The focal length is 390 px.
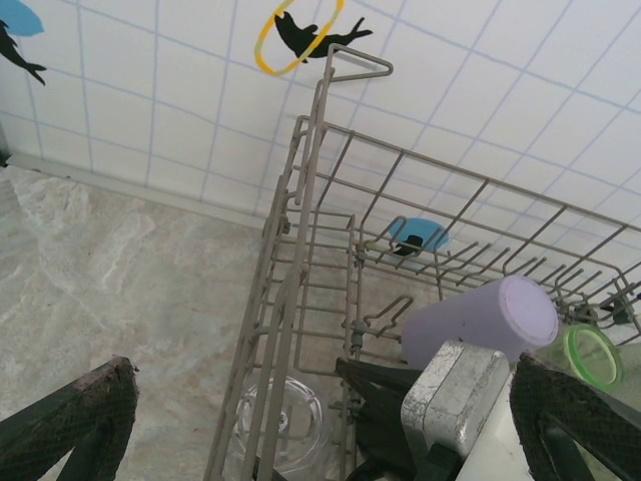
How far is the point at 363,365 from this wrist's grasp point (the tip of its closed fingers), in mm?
148

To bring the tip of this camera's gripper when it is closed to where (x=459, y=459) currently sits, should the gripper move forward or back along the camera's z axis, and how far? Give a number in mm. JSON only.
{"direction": "forward", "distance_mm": 31}

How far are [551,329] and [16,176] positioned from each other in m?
0.578

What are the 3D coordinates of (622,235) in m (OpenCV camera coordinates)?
(0.427, -0.009, 0.546)

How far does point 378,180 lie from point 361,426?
29.2 cm

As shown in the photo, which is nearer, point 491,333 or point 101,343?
point 491,333

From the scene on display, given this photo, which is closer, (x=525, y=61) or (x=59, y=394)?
(x=59, y=394)

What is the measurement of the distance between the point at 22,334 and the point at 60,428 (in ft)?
1.185

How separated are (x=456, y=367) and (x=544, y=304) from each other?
0.728 feet

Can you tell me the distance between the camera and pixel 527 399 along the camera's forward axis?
89 millimetres

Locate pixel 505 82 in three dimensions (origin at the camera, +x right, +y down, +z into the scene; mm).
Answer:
(192, -165, 403)

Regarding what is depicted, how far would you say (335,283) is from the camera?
1.599 ft

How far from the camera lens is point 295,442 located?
238mm

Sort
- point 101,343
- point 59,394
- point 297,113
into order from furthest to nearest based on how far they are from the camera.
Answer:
point 297,113 → point 101,343 → point 59,394

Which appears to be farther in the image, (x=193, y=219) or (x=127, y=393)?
(x=193, y=219)

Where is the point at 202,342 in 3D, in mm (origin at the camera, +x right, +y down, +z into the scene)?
(-118, 101, 395)

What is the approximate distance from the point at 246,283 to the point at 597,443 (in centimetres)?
41.3

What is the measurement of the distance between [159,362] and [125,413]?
1.011 feet

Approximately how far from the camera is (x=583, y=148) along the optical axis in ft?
1.482

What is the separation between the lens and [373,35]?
1.238 feet

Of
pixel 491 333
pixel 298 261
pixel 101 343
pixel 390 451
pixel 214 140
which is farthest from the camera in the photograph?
pixel 214 140

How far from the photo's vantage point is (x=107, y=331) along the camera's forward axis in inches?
14.72

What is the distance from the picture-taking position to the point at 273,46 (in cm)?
39.0

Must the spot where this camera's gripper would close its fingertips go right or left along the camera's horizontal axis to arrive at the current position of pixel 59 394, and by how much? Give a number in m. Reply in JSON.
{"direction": "left", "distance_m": 0.050}

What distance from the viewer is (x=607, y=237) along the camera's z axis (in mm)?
550

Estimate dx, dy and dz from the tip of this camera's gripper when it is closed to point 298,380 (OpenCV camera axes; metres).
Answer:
(-0.015, 0.059, 0.166)

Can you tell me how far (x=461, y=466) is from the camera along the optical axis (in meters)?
0.125
